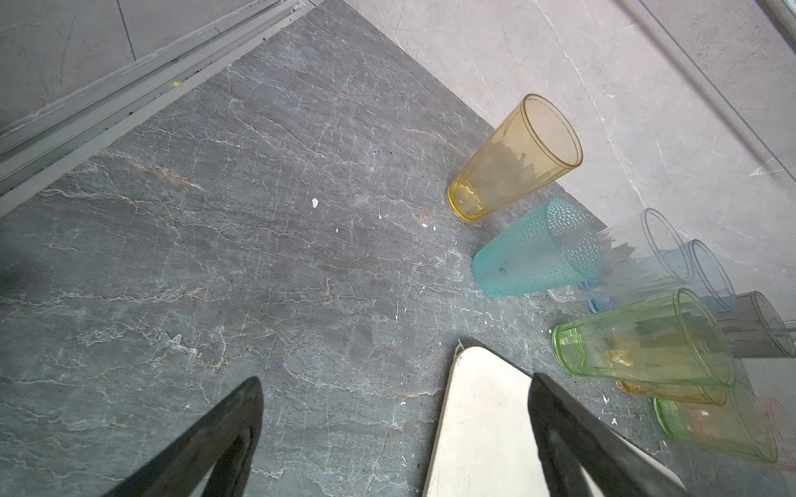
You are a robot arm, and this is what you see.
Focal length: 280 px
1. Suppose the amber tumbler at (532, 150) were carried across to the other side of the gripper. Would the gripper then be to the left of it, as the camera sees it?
no
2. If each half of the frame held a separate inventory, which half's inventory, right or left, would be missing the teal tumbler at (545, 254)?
left
